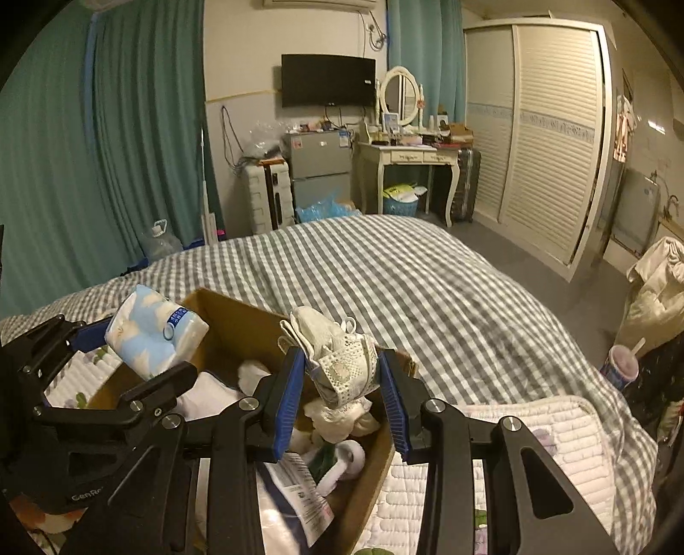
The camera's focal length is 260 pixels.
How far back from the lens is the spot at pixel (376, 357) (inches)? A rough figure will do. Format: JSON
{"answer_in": 5}
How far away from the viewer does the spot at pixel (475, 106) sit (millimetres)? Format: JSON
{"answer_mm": 1793}
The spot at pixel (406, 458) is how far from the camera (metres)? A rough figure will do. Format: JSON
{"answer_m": 0.06}
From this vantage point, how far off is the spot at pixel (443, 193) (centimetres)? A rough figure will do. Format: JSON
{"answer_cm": 205}
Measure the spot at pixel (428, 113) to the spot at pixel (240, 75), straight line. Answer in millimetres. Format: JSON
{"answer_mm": 1567}
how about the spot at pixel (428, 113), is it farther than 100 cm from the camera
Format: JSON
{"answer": true}
